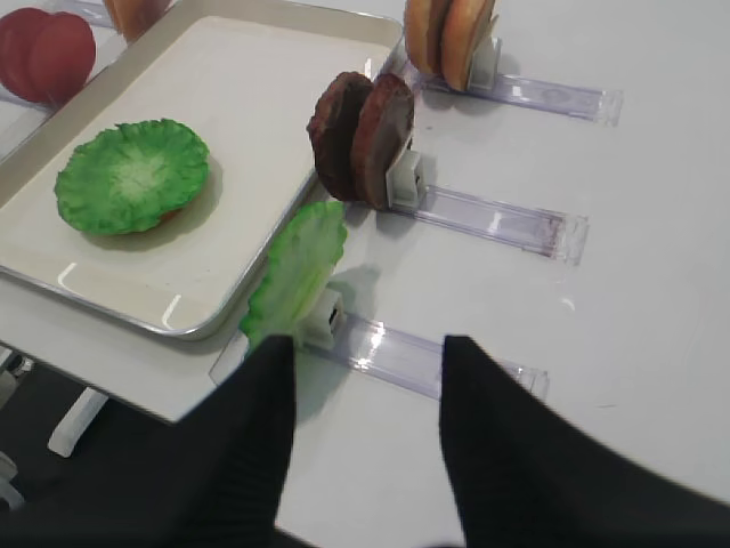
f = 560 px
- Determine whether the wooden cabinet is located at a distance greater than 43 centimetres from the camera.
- I can't answer that: there isn't a wooden cabinet in the photo.
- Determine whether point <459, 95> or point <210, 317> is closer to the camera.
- point <210, 317>
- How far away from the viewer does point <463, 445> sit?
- 10 centimetres
